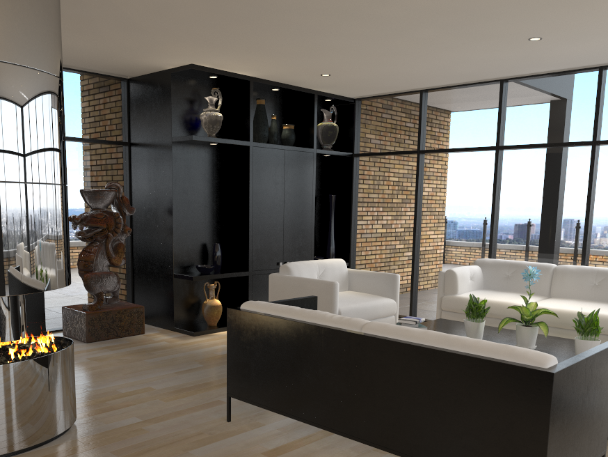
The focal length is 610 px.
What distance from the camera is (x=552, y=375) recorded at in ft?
8.03

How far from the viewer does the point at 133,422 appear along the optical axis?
3790 millimetres

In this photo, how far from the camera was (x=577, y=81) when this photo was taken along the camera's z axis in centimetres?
633

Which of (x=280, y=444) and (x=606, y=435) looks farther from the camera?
(x=280, y=444)

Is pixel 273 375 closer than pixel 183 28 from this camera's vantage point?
Yes

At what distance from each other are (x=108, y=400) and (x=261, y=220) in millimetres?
3206

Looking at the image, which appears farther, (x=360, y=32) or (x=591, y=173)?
(x=591, y=173)

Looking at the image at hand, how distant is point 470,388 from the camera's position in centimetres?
269

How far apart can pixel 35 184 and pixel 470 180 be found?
503 centimetres

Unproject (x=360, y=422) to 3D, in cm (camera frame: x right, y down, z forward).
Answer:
(29, 100, 311)

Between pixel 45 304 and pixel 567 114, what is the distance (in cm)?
570

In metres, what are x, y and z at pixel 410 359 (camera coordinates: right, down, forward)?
(0.51, 0.62, 2.90)

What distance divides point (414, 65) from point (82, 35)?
9.98 ft

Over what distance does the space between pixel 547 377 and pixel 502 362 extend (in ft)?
0.64

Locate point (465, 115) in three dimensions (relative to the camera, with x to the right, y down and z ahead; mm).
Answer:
(1806, -1254, 7142)

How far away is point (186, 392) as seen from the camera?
4.44m

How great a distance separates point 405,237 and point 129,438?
4.88 m

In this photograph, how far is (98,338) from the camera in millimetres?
6020

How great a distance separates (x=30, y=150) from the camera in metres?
3.30

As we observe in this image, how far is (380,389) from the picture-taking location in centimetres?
302

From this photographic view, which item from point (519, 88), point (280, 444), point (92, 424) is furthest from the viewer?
point (519, 88)

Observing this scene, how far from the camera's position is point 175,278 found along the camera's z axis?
21.6 ft

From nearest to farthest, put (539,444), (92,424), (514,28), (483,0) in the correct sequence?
(539,444)
(92,424)
(483,0)
(514,28)
